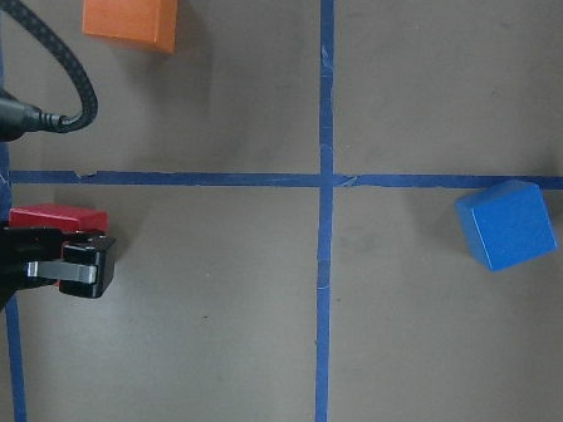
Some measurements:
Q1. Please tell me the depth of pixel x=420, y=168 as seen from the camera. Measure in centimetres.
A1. It's about 44.0 centimetres away.

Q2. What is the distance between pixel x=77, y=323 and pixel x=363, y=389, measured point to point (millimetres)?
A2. ~234 millimetres

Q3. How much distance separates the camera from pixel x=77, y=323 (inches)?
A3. Around 18.4 inches.

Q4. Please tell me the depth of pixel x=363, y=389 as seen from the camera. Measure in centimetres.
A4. Depth: 46.3 centimetres.

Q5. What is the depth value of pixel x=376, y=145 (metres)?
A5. About 0.440 metres from the camera.

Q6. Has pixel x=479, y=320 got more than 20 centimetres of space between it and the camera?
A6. Yes.

